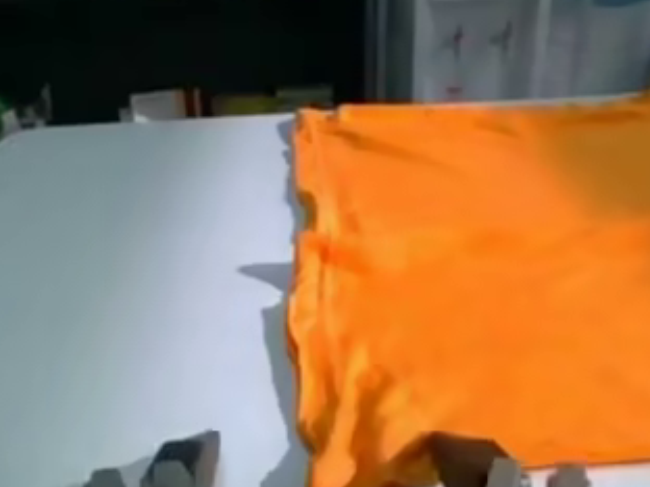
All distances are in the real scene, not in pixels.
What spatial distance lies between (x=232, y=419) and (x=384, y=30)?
1585mm

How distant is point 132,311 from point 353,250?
0.371ft

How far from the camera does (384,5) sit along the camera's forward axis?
167.2 centimetres

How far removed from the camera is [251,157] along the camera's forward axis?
0.520 m

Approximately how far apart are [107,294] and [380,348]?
0.472ft

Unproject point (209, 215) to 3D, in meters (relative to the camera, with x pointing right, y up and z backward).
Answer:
(-0.072, 0.017, -0.421)

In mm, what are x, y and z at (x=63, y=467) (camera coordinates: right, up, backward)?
(-90, -76, -225)

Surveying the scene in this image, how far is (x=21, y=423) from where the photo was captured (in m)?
0.247

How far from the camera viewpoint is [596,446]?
0.740 ft

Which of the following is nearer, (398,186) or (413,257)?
(413,257)

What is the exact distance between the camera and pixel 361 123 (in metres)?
0.571

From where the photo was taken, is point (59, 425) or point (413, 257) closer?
point (59, 425)

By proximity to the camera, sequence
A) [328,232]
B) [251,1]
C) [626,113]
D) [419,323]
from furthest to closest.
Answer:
[251,1] → [626,113] → [328,232] → [419,323]

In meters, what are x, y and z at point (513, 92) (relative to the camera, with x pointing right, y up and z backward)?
(0.429, 0.343, -1.610)

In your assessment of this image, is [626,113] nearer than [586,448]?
No

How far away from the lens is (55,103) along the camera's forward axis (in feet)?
6.020

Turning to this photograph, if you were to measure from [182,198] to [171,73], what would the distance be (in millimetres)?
1473

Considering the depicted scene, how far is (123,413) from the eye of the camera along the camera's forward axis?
0.825 ft

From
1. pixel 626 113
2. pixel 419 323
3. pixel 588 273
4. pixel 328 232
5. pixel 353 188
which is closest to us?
pixel 419 323

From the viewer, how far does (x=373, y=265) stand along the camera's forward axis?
0.342 metres

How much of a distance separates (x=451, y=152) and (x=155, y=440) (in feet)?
1.097

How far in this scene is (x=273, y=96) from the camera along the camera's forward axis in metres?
1.818

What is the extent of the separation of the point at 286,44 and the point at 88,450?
66.63 inches
